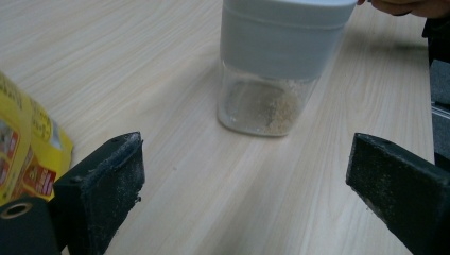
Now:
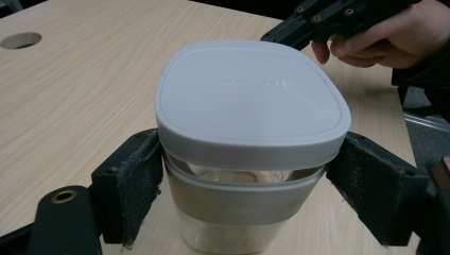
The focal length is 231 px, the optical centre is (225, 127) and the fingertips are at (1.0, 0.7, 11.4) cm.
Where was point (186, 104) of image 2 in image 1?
out of view
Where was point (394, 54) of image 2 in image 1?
[430, 1]
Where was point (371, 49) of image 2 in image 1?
out of view
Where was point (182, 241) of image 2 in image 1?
[216, 123]
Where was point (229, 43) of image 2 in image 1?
out of view
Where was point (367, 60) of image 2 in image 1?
[401, 6]
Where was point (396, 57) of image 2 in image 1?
[432, 4]
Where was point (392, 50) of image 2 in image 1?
out of view
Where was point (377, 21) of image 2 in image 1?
out of view
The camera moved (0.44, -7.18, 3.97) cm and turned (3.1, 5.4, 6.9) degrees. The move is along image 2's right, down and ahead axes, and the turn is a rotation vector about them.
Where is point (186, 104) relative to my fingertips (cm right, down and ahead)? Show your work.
Match in image 1: out of view, so can't triangulate
Depth by eye ≈ 7.4 cm
Right of the camera = (x - centre x) * depth / focal length = (186 - 225) * 7.4 / 231 = -1.2 cm
Down from the camera = (y - centre y) * depth / focal length = (104 - 127) * 7.4 / 231 = -0.7 cm
From the fingertips = (right, down, depth) - fingertips = (-1.2, -0.7, 7.4) - (1.0, 0.7, 11.4) = (-2.2, -1.4, -4.0) cm
If I closed now, would that point be between the fingertips? no
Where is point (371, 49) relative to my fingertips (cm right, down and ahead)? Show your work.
Match in image 1: out of view, so can't triangulate
Depth by eye ≈ 22.5 cm
Right of the camera ≈ 14.4 cm
Down from the camera ≈ -7.7 cm
From the fingertips = (right, down, depth) - fingertips = (14.4, -7.7, 22.5) - (1.0, 0.7, 11.4) = (13.4, -8.4, 11.1) cm
If I closed now, would that point be between the fingertips? no
